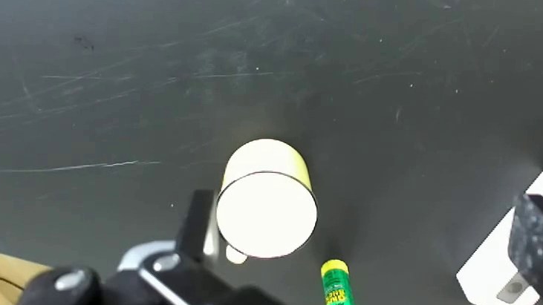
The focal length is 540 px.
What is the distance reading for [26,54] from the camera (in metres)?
0.52

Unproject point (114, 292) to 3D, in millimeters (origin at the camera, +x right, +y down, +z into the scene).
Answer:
(-33, 29, 113)

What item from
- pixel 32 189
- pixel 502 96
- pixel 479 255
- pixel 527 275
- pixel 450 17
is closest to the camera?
pixel 527 275

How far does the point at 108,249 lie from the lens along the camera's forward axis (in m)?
0.61

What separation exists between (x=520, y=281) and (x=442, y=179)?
0.457 ft

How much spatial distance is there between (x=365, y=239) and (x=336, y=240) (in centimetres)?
3.2

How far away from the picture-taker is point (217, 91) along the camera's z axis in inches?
21.15

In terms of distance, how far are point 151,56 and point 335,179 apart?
22.7cm

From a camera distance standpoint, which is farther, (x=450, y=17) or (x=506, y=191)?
(x=506, y=191)

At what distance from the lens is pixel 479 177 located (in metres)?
0.58

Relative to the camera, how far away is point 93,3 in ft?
1.64

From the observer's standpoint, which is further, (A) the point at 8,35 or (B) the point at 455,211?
(B) the point at 455,211

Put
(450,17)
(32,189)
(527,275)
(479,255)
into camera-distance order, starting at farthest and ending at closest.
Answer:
(479,255) → (32,189) → (450,17) → (527,275)

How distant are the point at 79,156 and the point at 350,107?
28.5cm

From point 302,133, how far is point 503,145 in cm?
20.7

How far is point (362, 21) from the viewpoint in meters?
0.51

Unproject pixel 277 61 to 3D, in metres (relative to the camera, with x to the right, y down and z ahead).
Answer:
(0.006, -0.088, 0.524)

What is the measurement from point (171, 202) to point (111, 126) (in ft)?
0.34

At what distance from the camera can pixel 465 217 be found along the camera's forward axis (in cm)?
60.2

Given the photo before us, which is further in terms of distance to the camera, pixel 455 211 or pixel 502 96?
pixel 455 211

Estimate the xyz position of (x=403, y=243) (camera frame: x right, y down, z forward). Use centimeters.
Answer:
(14.8, 10.3, 61.5)

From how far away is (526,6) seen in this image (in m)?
0.50

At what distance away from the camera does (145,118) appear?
54.9 cm
